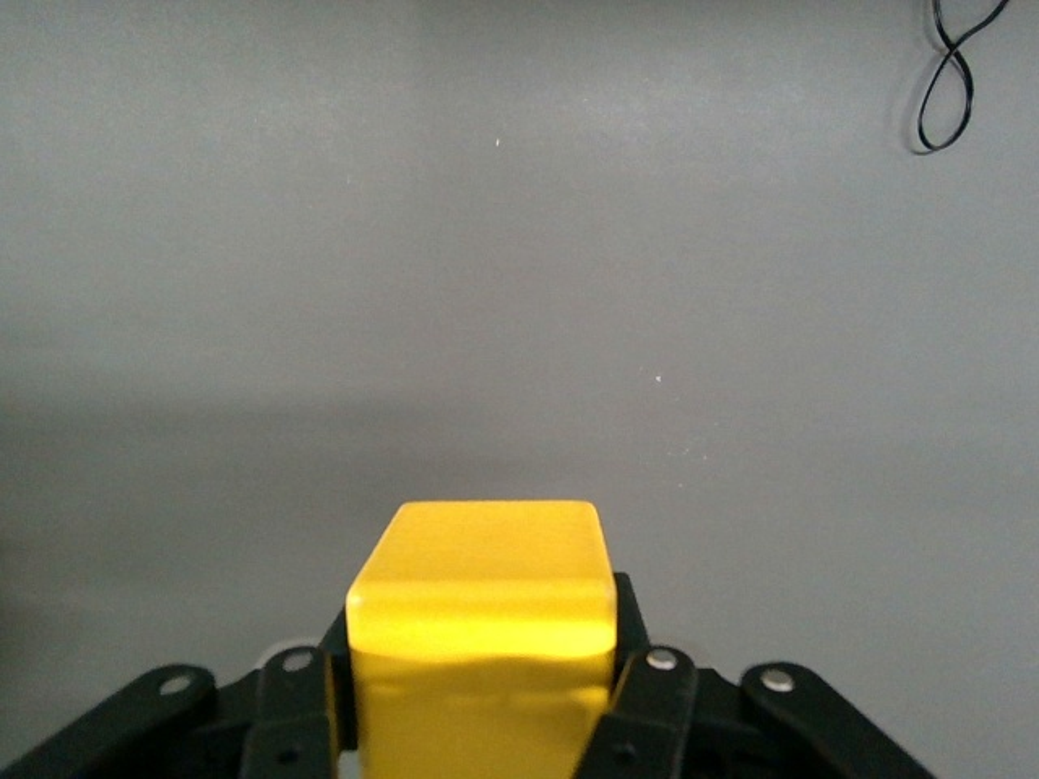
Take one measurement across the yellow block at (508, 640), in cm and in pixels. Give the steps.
Real size: about 4.6 cm
Edge pixels: (349, 640), (614, 640)
Size in pixels = 614 - 349 = 265 px
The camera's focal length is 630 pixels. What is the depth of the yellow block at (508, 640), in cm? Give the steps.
Distance from the camera = focal length * real size / size in pixels = 630 * 4.6 / 265 = 10.9 cm
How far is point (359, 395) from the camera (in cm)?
54.8
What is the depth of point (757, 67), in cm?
47.7
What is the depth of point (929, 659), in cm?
61.7
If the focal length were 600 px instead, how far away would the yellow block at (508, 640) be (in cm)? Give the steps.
Distance from the camera = focal length * real size / size in pixels = 600 * 4.6 / 265 = 10.4 cm
